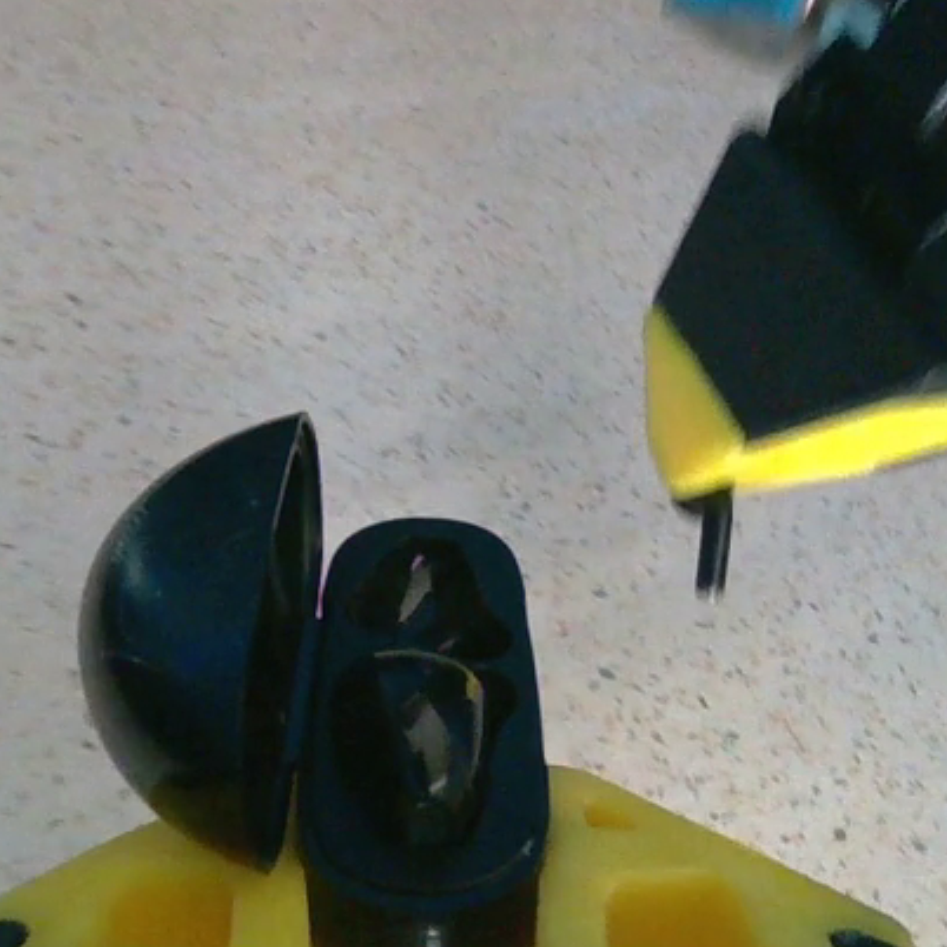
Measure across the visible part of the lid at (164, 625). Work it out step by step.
Real size ≈ 1.8 cm
Endpoints: (81, 615), (303, 642)
Size in the image = √((303 - 81)² + (642 - 615)²) = 224 px
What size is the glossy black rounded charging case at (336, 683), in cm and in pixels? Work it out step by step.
Real size ≈ 4.3 cm
Endpoints: (140, 497), (538, 875)
Size in the image = √((538 - 140)² + (875 - 497)²) = 549 px
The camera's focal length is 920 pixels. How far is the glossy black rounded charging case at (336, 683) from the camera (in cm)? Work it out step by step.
Depth = focal length × real size / size in the image = 920 × 4.3 / 549 = 7.2 cm
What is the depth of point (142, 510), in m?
0.077
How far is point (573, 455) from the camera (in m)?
0.305
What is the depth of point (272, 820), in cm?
6.7
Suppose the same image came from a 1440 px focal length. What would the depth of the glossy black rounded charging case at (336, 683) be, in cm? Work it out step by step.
Depth = focal length × real size / size in the image = 1440 × 4.3 / 549 = 11.3 cm
